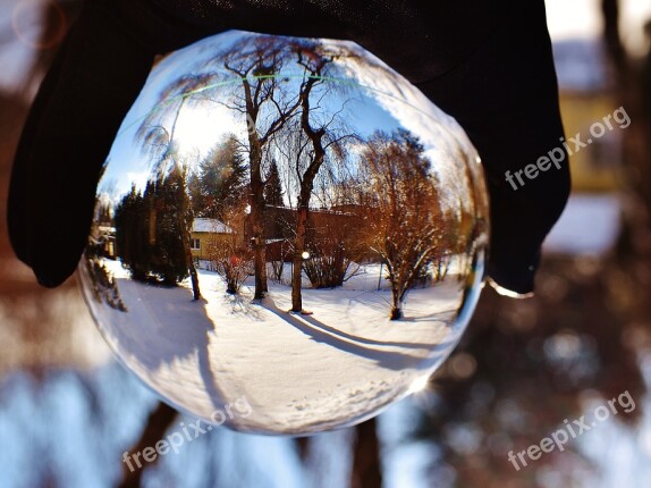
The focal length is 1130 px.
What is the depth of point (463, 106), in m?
0.254
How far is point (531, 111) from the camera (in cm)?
26.5
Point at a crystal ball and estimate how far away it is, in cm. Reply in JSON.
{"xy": [286, 235], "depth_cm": 21.5}
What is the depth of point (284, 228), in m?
0.215
